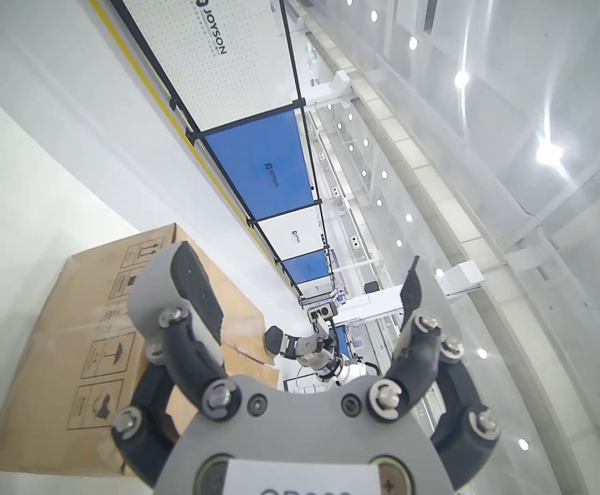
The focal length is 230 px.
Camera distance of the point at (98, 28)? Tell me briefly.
I'd estimate 1.3 m.
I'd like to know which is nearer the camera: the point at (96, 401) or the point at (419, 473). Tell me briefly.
The point at (419, 473), I think.
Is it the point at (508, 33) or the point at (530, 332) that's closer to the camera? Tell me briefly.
That's the point at (508, 33).
